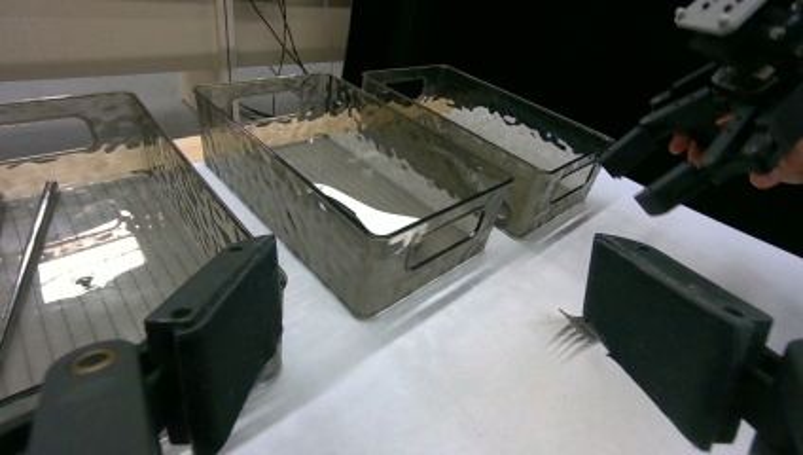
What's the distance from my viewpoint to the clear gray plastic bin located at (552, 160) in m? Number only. 0.500
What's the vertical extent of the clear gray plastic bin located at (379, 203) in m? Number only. 0.079
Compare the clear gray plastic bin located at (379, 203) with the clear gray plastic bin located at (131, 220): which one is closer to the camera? clear gray plastic bin located at (131, 220)
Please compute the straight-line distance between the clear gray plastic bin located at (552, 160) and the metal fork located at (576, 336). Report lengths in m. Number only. 0.257
